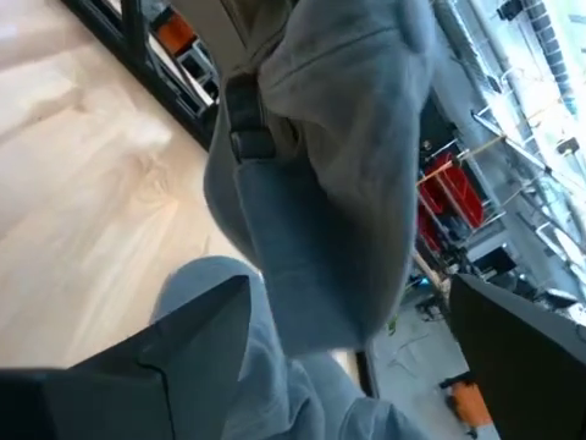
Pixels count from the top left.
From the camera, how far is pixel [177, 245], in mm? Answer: 397 millimeters.
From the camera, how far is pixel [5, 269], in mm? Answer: 246 millimeters.
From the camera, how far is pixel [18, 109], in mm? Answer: 331 millimeters.
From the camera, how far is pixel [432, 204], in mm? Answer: 4508 millimeters.
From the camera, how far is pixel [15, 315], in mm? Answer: 233 millimeters.
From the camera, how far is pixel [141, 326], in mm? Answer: 301 millimeters.
